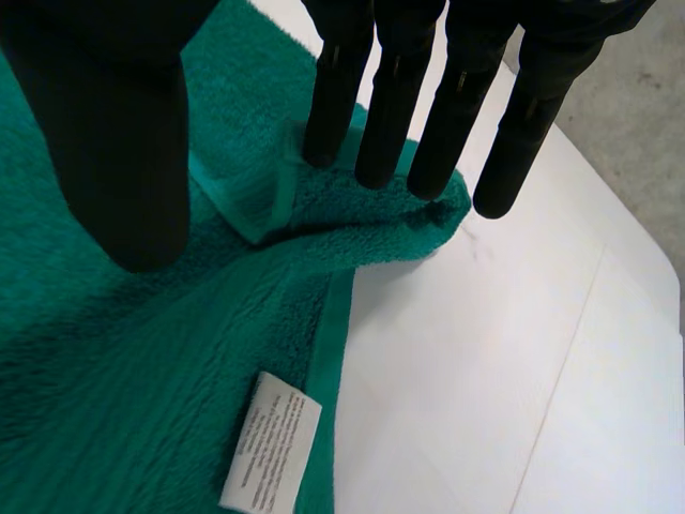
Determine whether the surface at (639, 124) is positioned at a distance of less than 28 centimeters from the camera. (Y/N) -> N
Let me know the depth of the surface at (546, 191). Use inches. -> 16.9 inches
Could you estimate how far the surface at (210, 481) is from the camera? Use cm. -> 13.8 centimeters
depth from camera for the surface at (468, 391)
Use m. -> 0.228 meters
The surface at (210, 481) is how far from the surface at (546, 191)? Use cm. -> 41.0 centimeters
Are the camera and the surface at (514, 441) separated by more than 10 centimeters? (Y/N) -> Y
